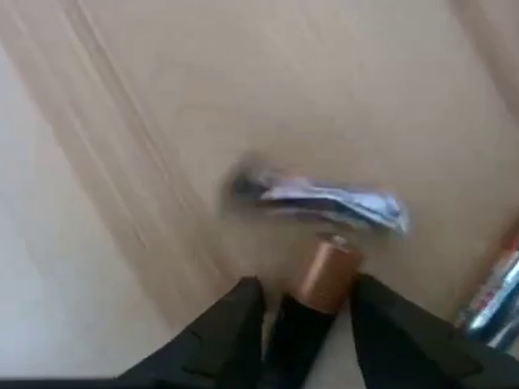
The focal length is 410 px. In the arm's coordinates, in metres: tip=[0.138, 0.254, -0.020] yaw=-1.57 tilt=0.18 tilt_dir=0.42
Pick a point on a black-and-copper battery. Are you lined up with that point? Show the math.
Black-and-copper battery: at (300, 328)
Going straight down, the gripper lands at: (312, 292)
Offset right in the image ≈ -0.003 m
Offset up in the image ≈ -0.002 m
Image right, in the arm's axes = (cos(yaw), sin(yaw)) = (cos(-1.57), sin(-1.57)) = (0.001, -1.000)
Image up, in the arm's axes = (-sin(yaw), cos(yaw)) = (1.000, 0.001)
Move = offset right × image right + offset up × image up = -0.003 × (0.001, -1.000) + (-0.002) × (1.000, 0.001) = (-0.002, 0.003) m
Goal = tip + move = (0.138, 0.254) + (-0.002, 0.003) = (0.136, 0.257) m
Length of the move = √((-0.002)² + 0.003²) = 0.004 m
Lined up (within 0.02 m)? 0.004 < 0.02, so yes
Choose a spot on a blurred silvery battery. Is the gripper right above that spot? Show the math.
Blurred silvery battery: at (315, 205)
Going straight down, the gripper lands at: (312, 292)
Offset right in the image ≈ 0.000 m
Offset up in the image ≈ 0.025 m
Image right, in the arm's axes = (cos(yaw), sin(yaw)) = (cos(-1.57), sin(-1.57)) = (0.001, -1.000)
Image up, in the arm's axes = (-sin(yaw), cos(yaw)) = (1.000, 0.001)
Move = offset right × image right + offset up × image up = 0.000 × (0.001, -1.000) + 0.025 × (1.000, 0.001) = (0.025, 0.000) m
Goal = tip + move = (0.138, 0.254) + (0.025, 0.000) = (0.163, 0.254) m
Length of the move = √(0.025² + 0.000²) = 0.025 m
Lined up (within 0.02 m)? 0.025 ≥ 0.02, so no
